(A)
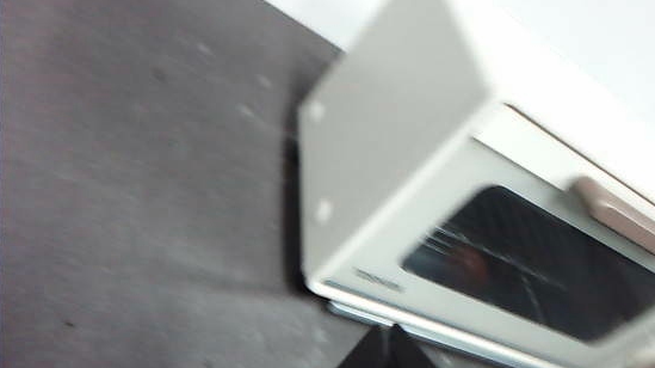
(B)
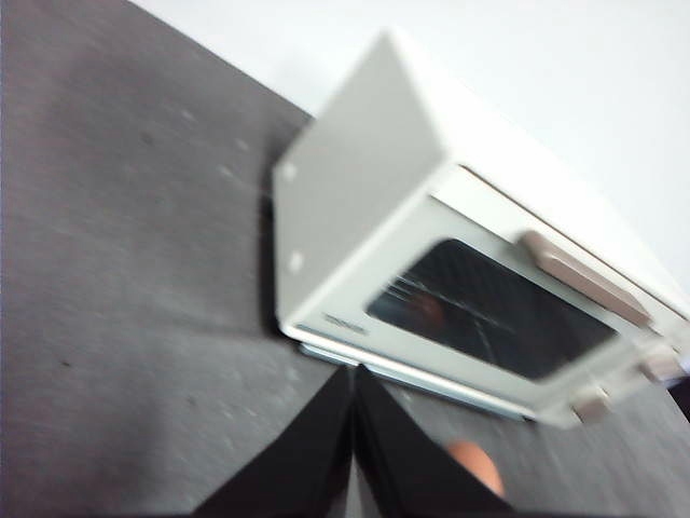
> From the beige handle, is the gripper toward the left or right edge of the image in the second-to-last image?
left
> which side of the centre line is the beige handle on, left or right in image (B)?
right
